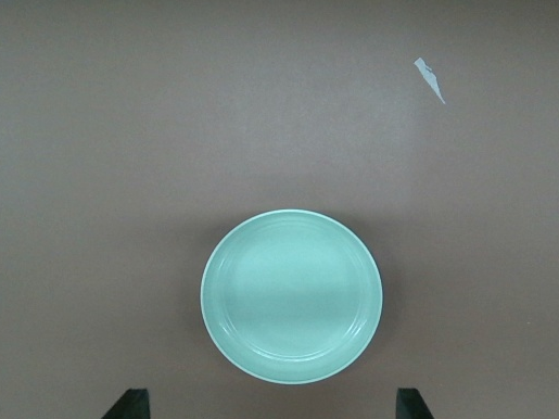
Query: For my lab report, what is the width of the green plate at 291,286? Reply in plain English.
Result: About 7.8 inches, judging by the image.
